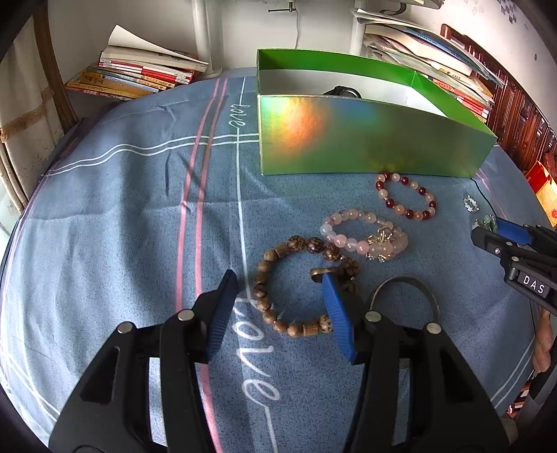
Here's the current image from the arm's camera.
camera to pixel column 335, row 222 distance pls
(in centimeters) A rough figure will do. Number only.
15
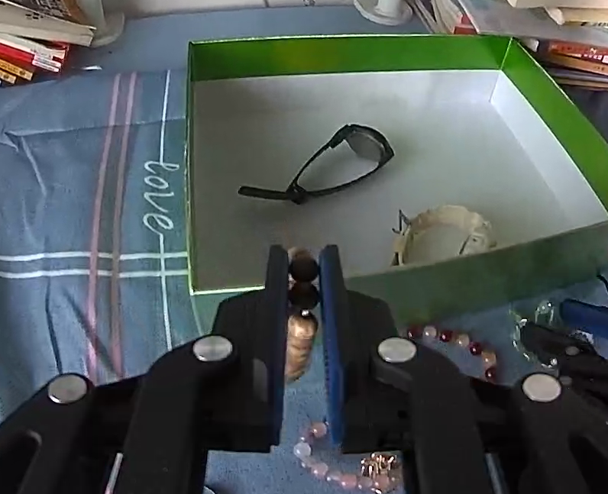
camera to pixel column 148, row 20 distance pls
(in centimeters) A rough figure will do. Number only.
47
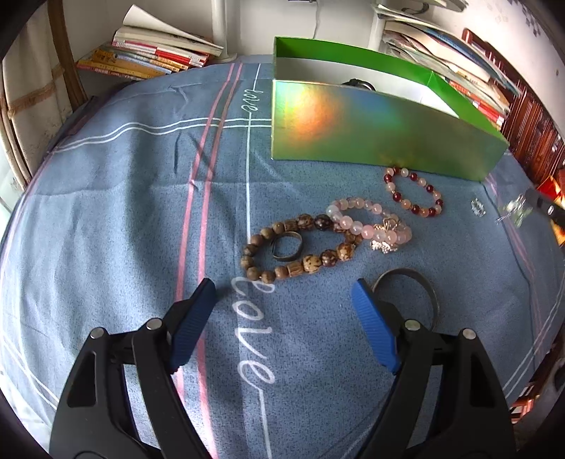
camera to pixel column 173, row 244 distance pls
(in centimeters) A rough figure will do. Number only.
13
